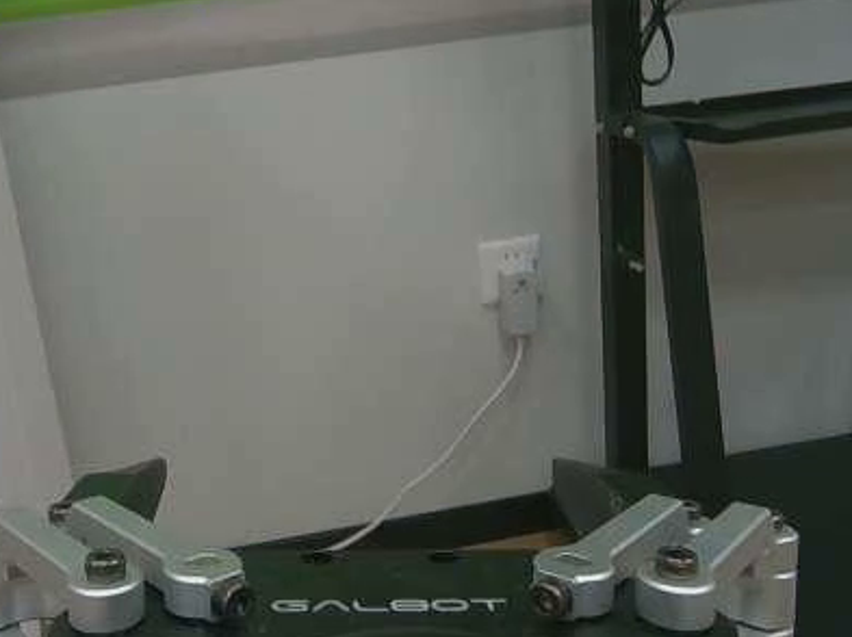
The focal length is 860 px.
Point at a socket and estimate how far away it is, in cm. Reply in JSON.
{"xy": [514, 256], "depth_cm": 110.7}
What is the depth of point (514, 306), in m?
1.097
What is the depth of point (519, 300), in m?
1.094
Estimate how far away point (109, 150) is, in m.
1.012
